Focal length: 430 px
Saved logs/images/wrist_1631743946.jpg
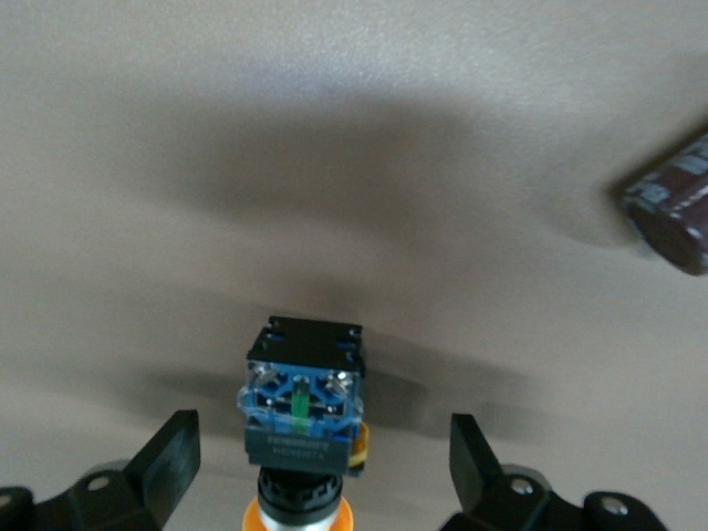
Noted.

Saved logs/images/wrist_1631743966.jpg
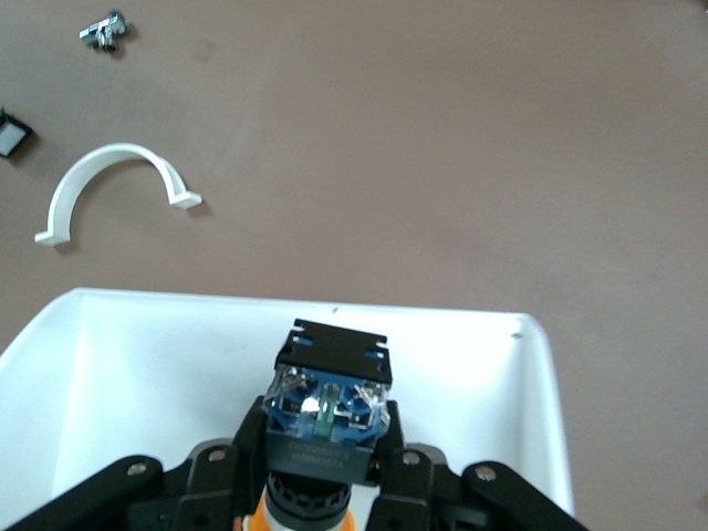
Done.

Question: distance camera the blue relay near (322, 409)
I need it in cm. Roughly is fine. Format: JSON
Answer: {"estimate_cm": 13}

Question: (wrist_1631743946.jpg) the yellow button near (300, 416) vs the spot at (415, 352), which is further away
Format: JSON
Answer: {"estimate": "spot at (415, 352)"}

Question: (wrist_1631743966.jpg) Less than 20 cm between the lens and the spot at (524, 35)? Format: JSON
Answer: {"estimate": false}

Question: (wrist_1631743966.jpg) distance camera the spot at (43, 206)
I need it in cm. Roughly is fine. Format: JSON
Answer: {"estimate_cm": 53}

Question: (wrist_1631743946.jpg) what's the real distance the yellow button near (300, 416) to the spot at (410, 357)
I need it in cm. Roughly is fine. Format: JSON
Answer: {"estimate_cm": 4}

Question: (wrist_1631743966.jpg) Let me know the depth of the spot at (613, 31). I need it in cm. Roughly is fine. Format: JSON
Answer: {"estimate_cm": 44}

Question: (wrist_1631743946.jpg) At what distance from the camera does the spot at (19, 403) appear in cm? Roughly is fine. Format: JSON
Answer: {"estimate_cm": 16}

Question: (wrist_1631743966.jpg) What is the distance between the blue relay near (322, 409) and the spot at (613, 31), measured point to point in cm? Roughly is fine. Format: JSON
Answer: {"estimate_cm": 50}

